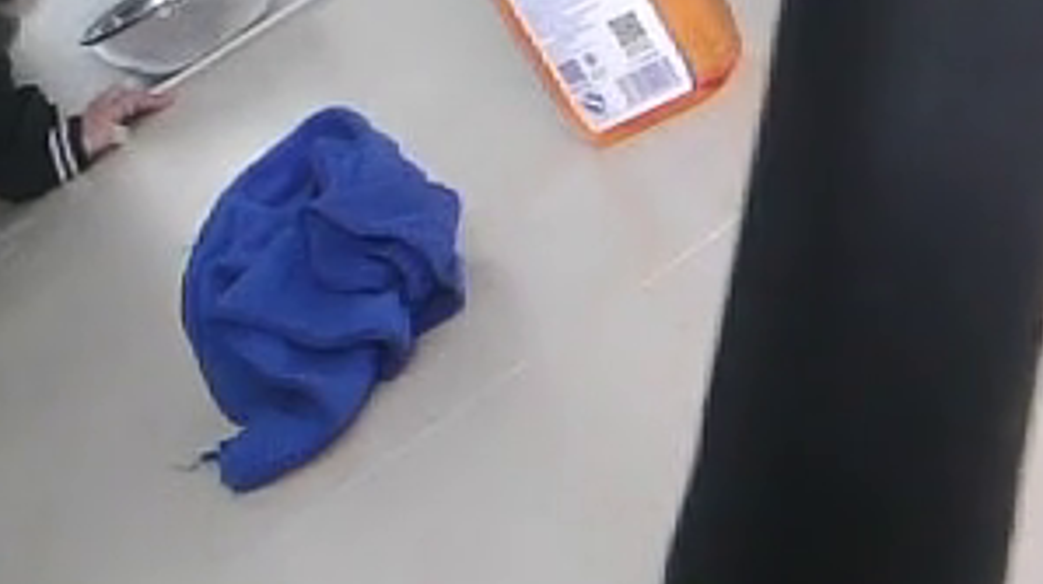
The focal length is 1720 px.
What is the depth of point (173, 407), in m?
0.854
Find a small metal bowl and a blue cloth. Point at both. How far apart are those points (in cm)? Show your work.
Small metal bowl: pixel (194, 8), depth: about 181.2 cm
Blue cloth: pixel (327, 264), depth: about 74.4 cm
Gap across the image: about 52.2 cm
Depth gap = 181.2 - 74.4 = 106.8 cm
Distance = sqrt(gap across the image^2 + depth gap^2) = sqrt(52.2^2 + 106.8^2) = 118.9 cm
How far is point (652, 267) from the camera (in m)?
0.699
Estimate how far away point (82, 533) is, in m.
0.763
